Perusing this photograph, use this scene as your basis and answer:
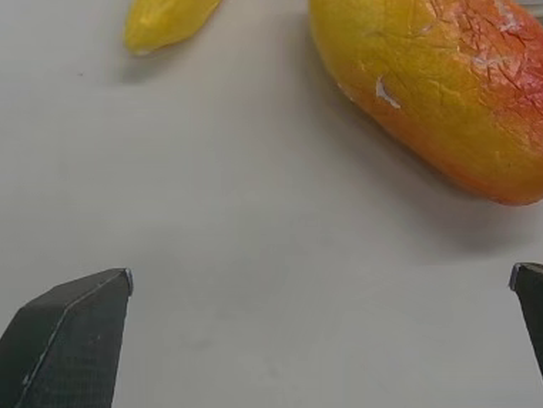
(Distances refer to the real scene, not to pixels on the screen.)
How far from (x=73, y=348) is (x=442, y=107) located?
13.3cm

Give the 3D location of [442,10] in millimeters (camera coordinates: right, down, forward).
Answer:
(51, -58, 174)

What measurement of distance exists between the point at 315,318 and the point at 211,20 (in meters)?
0.126

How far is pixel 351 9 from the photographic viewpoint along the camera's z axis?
184 millimetres

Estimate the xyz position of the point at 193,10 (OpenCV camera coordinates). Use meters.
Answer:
(-0.029, -0.072, 0.215)

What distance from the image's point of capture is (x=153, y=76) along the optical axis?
21.4cm

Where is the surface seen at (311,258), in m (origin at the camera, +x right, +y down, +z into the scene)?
(0.013, 0.018, 0.184)

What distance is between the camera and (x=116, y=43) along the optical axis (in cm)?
22.0

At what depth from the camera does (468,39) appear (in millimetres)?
169

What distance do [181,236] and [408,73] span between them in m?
0.087

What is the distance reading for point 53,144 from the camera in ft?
0.654

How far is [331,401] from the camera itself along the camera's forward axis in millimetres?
162

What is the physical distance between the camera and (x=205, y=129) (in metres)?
0.205

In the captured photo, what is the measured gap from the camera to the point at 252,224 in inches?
7.42

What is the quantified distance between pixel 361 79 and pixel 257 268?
0.070m

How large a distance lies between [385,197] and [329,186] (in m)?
0.019

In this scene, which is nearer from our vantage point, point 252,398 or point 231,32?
point 252,398

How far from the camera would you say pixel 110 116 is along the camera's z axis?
20.5cm

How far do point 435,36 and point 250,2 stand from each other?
8.9cm
